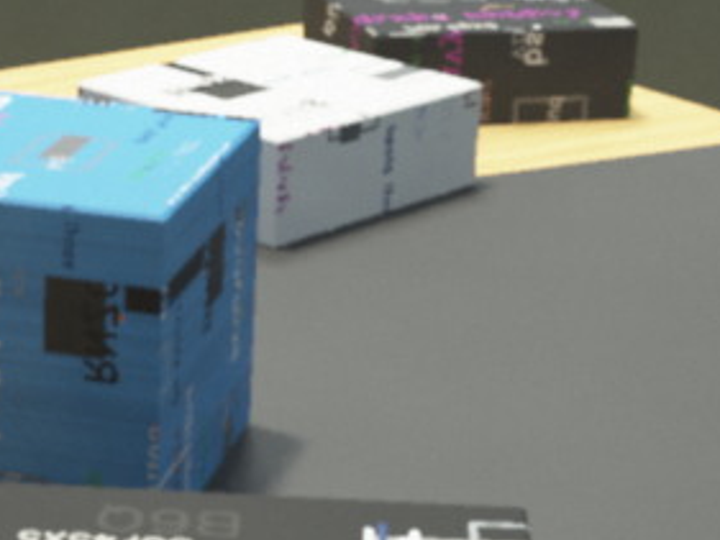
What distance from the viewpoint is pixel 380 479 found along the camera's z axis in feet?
1.617

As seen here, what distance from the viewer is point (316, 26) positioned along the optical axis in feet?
2.572

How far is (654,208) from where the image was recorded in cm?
67.5

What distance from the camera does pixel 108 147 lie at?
0.469 metres

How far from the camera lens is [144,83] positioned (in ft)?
2.170

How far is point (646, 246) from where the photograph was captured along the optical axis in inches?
25.33

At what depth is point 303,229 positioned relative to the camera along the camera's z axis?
63.3 centimetres

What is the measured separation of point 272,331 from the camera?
570 millimetres
